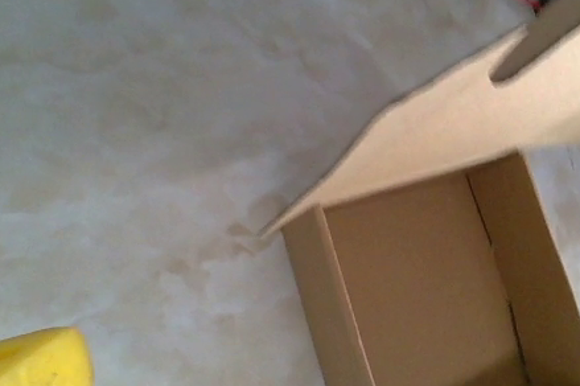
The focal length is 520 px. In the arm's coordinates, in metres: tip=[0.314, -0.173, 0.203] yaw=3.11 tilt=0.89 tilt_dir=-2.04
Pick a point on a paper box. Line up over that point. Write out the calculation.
Paper box: at (447, 329)
Going straight down, the gripper lands at: (161, 349)
Error right in the image ≈ 0.173 m
Error up in the image ≈ 0.013 m
Image right, in the arm's axes = (cos(yaw), sin(yaw)) = (cos(3.11), sin(3.11)) = (-1.000, 0.032)
Image up, in the arm's axes = (-sin(yaw), cos(yaw)) = (-0.032, -1.000)
Move = error right × image right + error up × image up = 0.173 × (-1.000, 0.032) + 0.013 × (-0.032, -1.000) = (-0.173, -0.007) m
New position = tip + move = (0.314, -0.173) + (-0.173, -0.007) = (0.141, -0.180) m
Length of the move = √((-0.173)² + (-0.007)²) = 0.173 m
Already lined up (within 0.02 m)? 0.173 ≥ 0.02, so no
